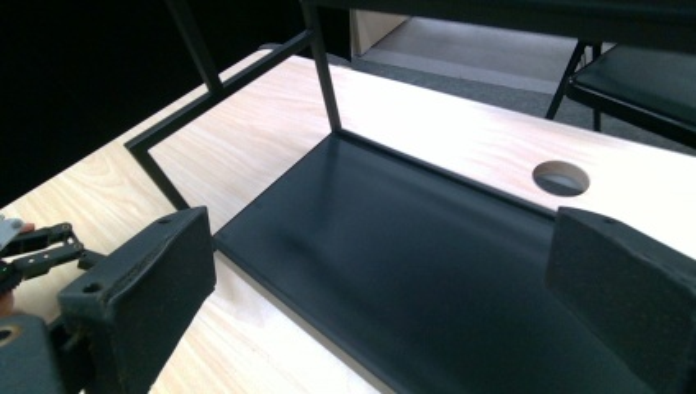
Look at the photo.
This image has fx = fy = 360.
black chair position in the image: column 647, row 91
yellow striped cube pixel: no yellow striped cube visible
